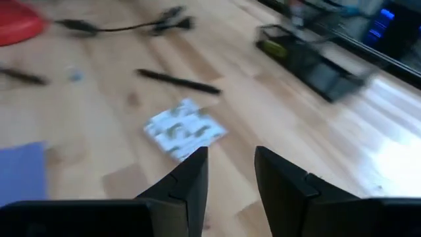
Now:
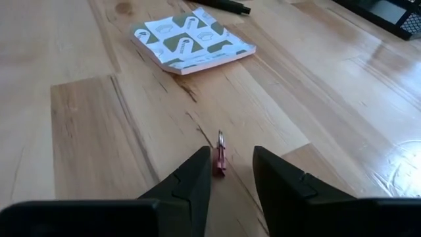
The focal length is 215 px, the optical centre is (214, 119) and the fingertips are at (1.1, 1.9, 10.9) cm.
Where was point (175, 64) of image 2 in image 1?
[175, 153]
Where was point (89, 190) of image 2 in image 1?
out of view
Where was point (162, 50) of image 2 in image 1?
[165, 140]
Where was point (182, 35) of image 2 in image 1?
[177, 124]
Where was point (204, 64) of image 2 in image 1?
[194, 149]
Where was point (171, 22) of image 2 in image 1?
[168, 114]
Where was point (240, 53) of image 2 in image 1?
[217, 136]
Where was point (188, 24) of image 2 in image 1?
[180, 113]
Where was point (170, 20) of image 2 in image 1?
[167, 112]
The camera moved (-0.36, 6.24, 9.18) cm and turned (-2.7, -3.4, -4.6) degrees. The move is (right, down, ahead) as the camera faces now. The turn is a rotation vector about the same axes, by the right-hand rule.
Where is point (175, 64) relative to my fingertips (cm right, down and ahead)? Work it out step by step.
In image 1: (175, 153)
Lens distortion: small
Without the rotation = (175, 153) rotated by (2.7, 3.4, 4.6) degrees = (186, 140)
Parallax in y = 140 - 64 = 76 px
Pixels from centre = 140 - 119 = 21 px
Depth = (focal length * move down - pixels from centre * move ahead) / parallax = (215 * 6.24 - 21 * 9.18) / 76 = (1341.6 - 192.78) / 76 = 1148.82 / 76 = 15.1 cm
Right of the camera = (x - centre x) * depth / focal length = (175 - 214) * 15.1 / 215 = -2.7 cm
Down from the camera = (y - centre y) * depth / focal length = (64 - 119) * 15.1 / 215 = -3.9 cm
Offset = (right, down, depth) - fingertips = (-2.7, -3.9, 15.1) - (1.1, 1.9, 10.9) = (-3.8, -5.8, 4.2) cm
Between the fingers? no
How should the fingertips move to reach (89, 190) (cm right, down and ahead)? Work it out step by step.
In image 1: out of view, so can't triangulate
Depth by eye ~ 9.7 cm
Right of the camera = (x - centre x) * depth / focal length = (89 - 214) * 9.7 / 215 = -5.6 cm
Down from the camera = (y - centre y) * depth / focal length = (190 - 119) * 9.7 / 215 = 3.2 cm
Offset = (right, down, depth) - fingertips = (-5.6, 3.2, 9.7) - (1.1, 1.9, 10.9) = (-6.7, 1.3, -1.2) cm
Between the fingers? no
